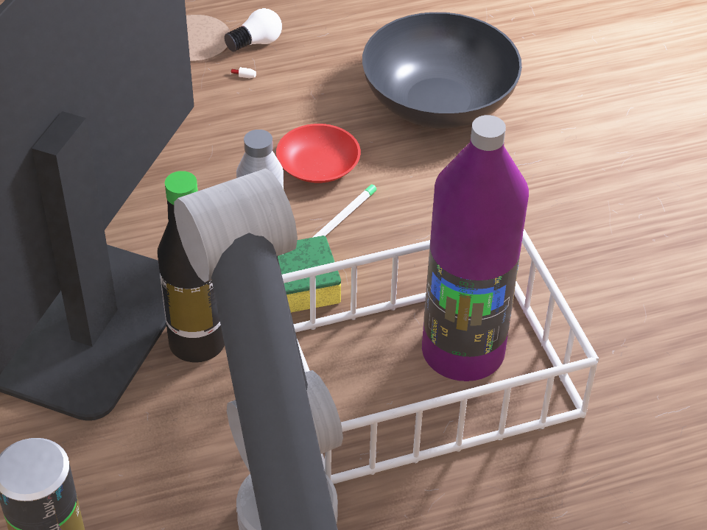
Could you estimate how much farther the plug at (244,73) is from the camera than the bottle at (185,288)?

~0.4 m

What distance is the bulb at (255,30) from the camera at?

~1.8 m

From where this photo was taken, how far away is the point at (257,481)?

~1.0 m

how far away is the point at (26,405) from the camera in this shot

~1.4 m

